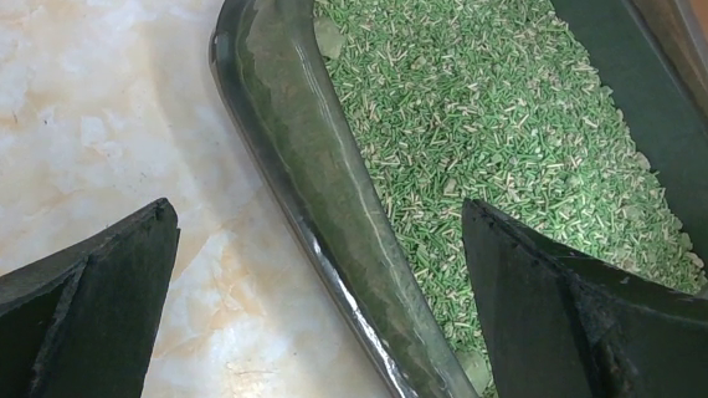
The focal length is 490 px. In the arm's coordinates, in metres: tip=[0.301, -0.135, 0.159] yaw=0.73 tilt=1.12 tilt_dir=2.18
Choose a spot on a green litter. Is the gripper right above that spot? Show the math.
Green litter: at (472, 93)
Going straight down, the gripper lands at: (266, 237)
Offset right in the picture ≈ 0.124 m
Offset up in the picture ≈ 0.089 m
Picture right, in the arm's axes = (cos(yaw), sin(yaw)) = (cos(0.73), sin(0.73)) = (0.745, 0.667)
Picture up, in the arm's axes = (-sin(yaw), cos(yaw)) = (-0.667, 0.745)
Move = offset right * picture right + offset up * picture up = 0.124 * (0.745, 0.667) + 0.089 * (-0.667, 0.745) = (0.033, 0.149) m
Target = tip + move = (0.301, -0.135) + (0.033, 0.149) = (0.334, 0.014) m
Length of the move = sqrt(0.033^2 + 0.149^2) = 0.153 m
Lined up (within 0.02 m)? 0.153 >= 0.02, so no
